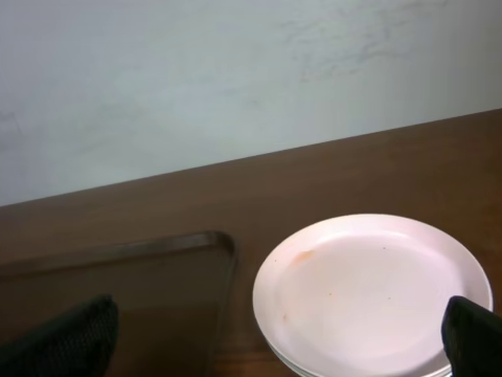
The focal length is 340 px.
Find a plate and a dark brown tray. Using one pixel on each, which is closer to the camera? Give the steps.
Plate: pixel (359, 279), depth ≈ 31.7 cm
Dark brown tray: pixel (163, 276), depth ≈ 38.8 cm
Compare the depths: 31.7 < 38.8
Answer: plate
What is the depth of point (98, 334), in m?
0.086
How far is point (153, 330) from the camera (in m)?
0.323
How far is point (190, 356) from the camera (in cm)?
28.8
